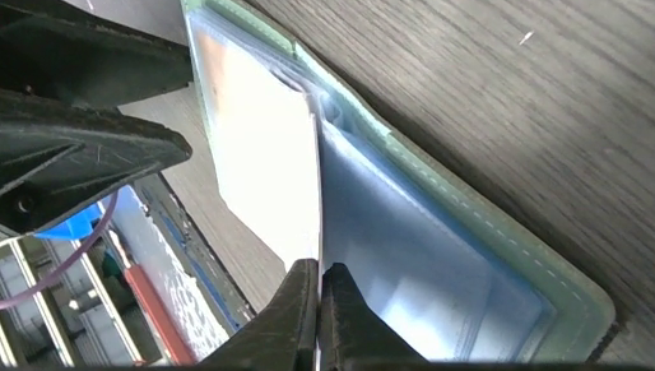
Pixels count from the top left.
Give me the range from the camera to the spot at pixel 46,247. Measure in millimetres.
The camera is 4258 millimetres from the spot at pixel 46,247.

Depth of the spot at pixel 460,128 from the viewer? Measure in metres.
It's 0.110 metres away.

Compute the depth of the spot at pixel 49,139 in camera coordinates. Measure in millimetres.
It's roughly 187 millimetres from the lens.

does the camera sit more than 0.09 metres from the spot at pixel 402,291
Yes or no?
Yes.

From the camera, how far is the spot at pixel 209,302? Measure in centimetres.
About 44.3 centimetres.

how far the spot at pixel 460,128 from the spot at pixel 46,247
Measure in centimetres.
About 472.5 centimetres.

